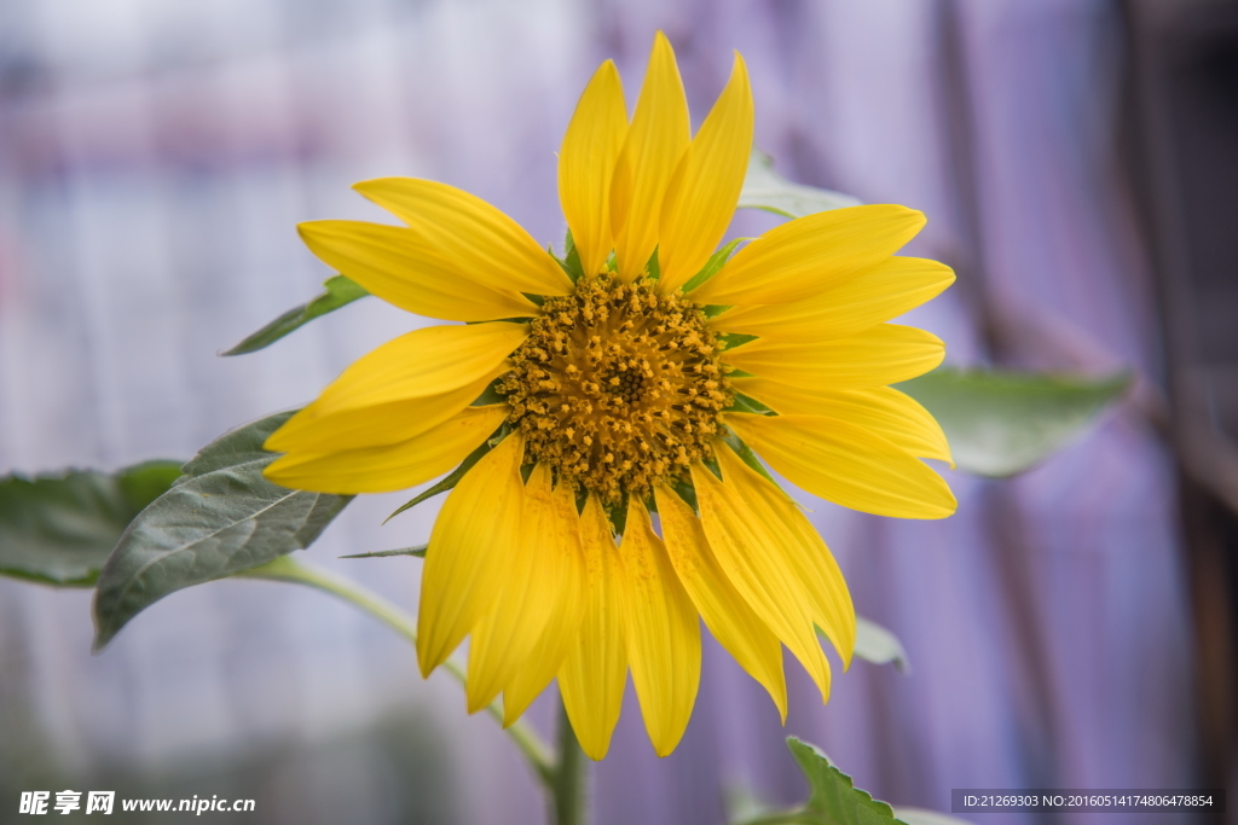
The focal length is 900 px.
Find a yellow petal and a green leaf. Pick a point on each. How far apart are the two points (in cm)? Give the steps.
Yellow petal: at (596, 642), depth ≈ 15.5 cm
Green leaf: at (208, 528), depth ≈ 13.7 cm
Offset in the image plane ≈ 6.2 cm
Depth offset = 15.5 - 13.7 = 1.8 cm
Straight-line distance = sqrt(offset in the image plane^2 + depth offset^2) = sqrt(6.2^2 + 1.8^2) = 6.5 cm
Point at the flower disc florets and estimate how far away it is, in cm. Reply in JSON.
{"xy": [617, 385], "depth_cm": 18.8}
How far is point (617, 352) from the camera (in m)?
0.181
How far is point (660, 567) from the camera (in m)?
0.171
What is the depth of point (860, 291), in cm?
16.5
